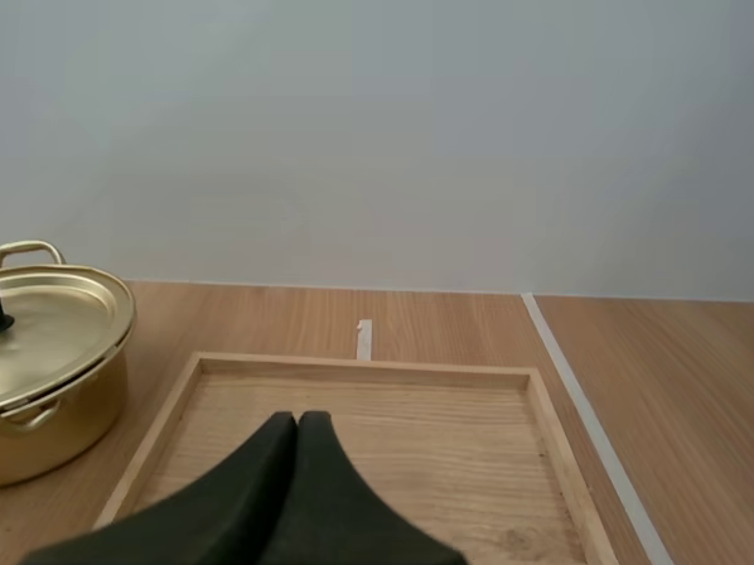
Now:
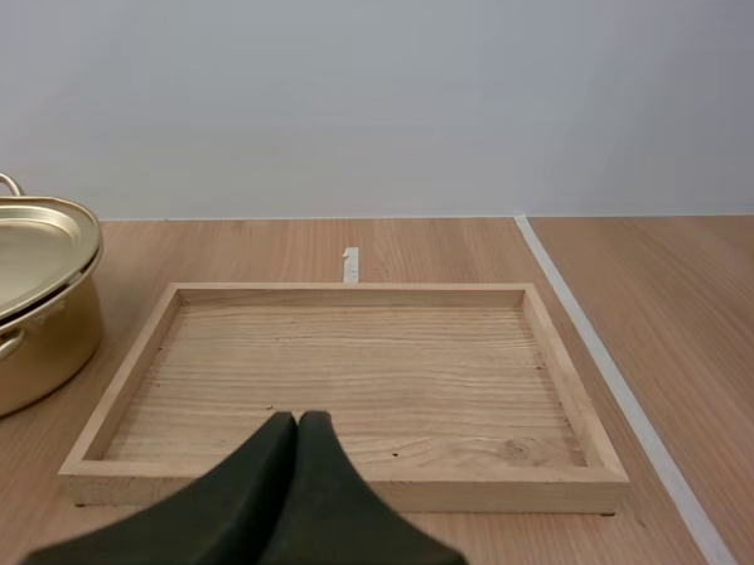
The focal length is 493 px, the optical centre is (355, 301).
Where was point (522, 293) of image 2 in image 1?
[527, 377]
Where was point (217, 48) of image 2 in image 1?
[250, 134]
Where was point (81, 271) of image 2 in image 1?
[116, 345]
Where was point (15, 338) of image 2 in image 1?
[52, 408]
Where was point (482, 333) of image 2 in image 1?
[487, 416]
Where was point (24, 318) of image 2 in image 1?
[63, 390]
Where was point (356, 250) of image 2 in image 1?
[369, 322]
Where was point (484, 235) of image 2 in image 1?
[492, 312]
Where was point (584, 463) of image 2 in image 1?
[583, 558]
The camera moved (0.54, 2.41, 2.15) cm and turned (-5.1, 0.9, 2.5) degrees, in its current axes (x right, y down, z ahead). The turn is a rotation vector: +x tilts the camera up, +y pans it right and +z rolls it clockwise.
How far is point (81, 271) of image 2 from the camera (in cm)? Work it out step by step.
In image 1: (116, 345)
Lens distortion: small
With the camera's turn undone = (116, 345) rotated by (5.1, -0.9, -2.5) degrees = (109, 312)
Parallax in y = 312 − 271 = 41 px
Pixels from centre = 312 − 301 = 11 px
Depth = (focal length × move down − pixels from centre × move ahead) ÷ parallax = (493 × 2.41 − 11 × 2.15) ÷ 41 = (1188.13 − 23.65) ÷ 41 = 1164.48 ÷ 41 = 28.4 cm
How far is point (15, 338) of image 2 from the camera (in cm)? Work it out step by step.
In image 1: (52, 408)
Lens distortion: small
With the camera's turn undone = (52, 408) rotated by (5.1, -0.9, -2.5) degrees = (50, 377)
Parallax in y = 377 − 338 = 39 px
Pixels from centre = 377 − 301 = 76 px
Depth = (focal length × move down − pixels from centre × move ahead) ÷ parallax = (493 × 2.41 − 76 × 2.15) ÷ 39 = (1188.13 − 163.4) ÷ 39 = 1024.73 ÷ 39 = 26.3 cm
